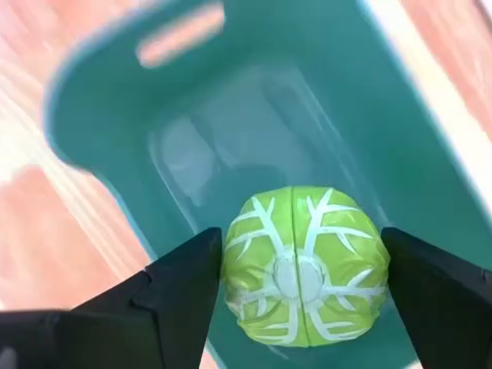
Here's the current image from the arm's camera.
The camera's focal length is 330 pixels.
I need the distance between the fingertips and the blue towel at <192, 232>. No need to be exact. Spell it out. Blue towel not found.
